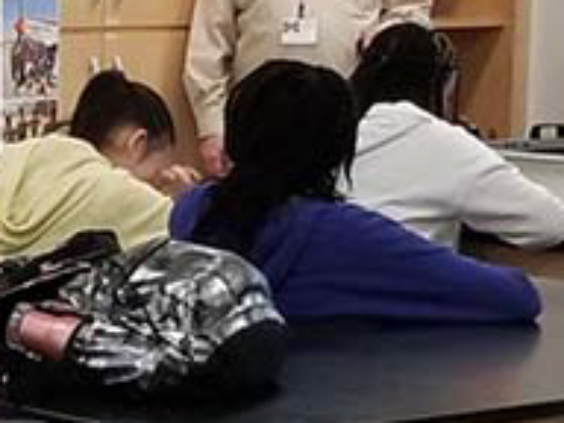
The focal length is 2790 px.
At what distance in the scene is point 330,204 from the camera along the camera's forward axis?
4042mm

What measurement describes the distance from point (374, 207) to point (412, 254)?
94 cm

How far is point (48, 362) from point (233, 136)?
679mm

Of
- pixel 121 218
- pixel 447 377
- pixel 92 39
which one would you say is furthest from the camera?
pixel 92 39

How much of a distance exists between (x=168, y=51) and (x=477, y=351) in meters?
3.51

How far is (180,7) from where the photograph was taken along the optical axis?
7.34m

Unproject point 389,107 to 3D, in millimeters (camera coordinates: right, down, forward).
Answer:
(195, -189, 5077)

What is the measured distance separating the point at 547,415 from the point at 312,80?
25.9 inches

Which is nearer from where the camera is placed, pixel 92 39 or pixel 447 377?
pixel 447 377

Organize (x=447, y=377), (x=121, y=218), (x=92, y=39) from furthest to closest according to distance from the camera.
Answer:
(x=92, y=39), (x=121, y=218), (x=447, y=377)

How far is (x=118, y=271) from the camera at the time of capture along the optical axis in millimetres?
3486

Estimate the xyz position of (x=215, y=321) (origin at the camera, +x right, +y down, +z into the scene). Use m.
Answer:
(-0.08, 0.13, 3.39)

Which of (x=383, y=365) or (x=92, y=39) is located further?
(x=92, y=39)

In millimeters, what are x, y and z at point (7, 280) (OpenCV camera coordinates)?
(-348, 88, 3532)

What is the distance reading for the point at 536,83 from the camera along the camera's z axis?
26.4 feet

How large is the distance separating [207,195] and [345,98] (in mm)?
307

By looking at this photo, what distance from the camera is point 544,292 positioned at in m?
4.60

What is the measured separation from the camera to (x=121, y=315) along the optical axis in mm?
3413

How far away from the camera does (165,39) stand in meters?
7.32

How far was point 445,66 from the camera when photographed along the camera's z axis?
17.9 ft

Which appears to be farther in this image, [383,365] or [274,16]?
[274,16]

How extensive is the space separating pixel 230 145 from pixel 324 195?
0.52 ft

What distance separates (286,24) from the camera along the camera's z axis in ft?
23.7
